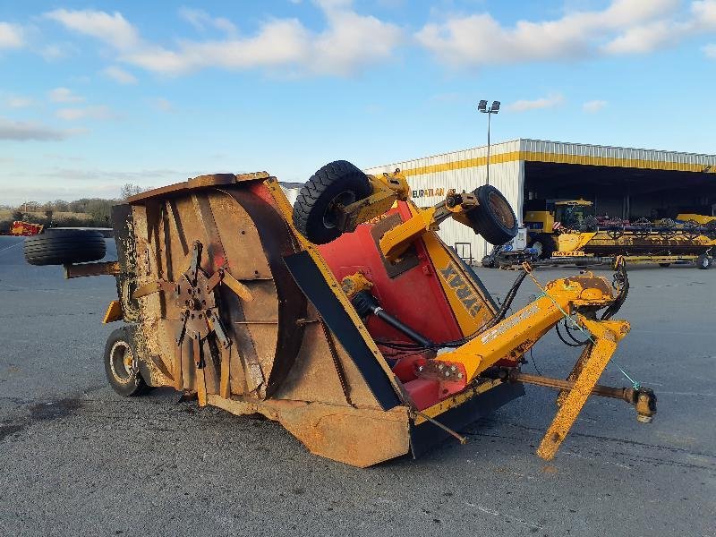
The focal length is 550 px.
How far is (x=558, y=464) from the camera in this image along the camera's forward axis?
382 cm

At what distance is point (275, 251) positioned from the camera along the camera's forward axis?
373 cm

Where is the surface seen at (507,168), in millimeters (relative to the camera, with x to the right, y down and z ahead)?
(6729, -4506, 25000)

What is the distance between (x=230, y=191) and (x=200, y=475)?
6.36ft

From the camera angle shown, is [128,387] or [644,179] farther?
[644,179]

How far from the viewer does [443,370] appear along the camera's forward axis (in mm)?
3762

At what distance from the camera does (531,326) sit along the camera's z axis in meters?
3.64

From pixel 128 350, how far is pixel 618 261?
172 inches

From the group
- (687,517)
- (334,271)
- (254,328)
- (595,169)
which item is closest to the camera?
(687,517)

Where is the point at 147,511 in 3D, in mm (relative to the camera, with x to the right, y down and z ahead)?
(-1222, 1408, 3209)

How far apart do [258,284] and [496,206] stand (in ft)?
6.61

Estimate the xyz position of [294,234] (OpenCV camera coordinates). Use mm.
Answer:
(-436, -229, 3775)

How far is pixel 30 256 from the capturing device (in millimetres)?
5180

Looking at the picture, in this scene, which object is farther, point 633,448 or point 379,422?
point 633,448

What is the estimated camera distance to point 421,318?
5070 millimetres

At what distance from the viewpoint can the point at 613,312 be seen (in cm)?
379

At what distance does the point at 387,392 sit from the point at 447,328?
5.64 ft

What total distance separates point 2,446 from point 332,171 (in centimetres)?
334

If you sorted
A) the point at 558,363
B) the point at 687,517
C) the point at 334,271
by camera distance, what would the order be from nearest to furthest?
the point at 687,517
the point at 334,271
the point at 558,363

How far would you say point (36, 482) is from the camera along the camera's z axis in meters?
3.59

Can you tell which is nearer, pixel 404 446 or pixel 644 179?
pixel 404 446

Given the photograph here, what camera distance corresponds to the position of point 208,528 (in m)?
3.02

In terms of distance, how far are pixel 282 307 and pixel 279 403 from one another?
725 millimetres
